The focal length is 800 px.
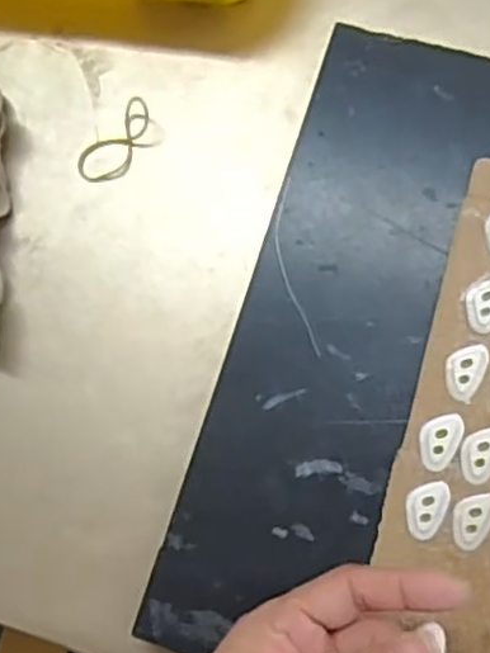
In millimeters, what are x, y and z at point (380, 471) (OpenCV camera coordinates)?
(60, 64, 350)

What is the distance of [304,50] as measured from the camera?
1.366ft

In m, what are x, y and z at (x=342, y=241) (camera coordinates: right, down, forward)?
(0.045, -0.039, 0.372)

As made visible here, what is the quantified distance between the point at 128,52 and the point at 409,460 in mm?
255

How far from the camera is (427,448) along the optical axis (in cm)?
34.7

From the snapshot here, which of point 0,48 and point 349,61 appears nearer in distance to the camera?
point 349,61

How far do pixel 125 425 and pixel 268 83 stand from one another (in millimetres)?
187

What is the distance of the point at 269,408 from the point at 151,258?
0.103 meters

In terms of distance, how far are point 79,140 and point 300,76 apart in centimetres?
11.8

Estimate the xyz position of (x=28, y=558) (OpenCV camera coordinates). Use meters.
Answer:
(-0.105, 0.113, 0.383)

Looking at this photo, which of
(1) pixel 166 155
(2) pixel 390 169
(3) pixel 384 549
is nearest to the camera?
(3) pixel 384 549

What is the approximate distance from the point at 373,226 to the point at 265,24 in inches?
5.19

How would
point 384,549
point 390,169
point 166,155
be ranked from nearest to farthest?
1. point 384,549
2. point 390,169
3. point 166,155

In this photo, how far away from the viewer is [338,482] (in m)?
0.353

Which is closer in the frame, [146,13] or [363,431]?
[363,431]

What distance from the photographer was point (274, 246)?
37.5cm

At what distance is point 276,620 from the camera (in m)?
0.285

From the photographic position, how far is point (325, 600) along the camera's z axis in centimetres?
28.9

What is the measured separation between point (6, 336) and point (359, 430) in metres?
0.183

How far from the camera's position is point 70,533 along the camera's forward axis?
38.4 centimetres

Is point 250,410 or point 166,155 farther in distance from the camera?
point 166,155

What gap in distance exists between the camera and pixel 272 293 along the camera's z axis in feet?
1.219

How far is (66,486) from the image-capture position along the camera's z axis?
39.0 cm
